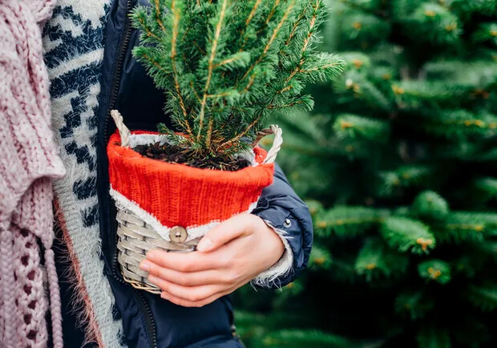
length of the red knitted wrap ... 153 mm
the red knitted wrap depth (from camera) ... 683 mm
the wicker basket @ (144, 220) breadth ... 165 mm
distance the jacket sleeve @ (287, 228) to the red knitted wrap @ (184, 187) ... 184 mm
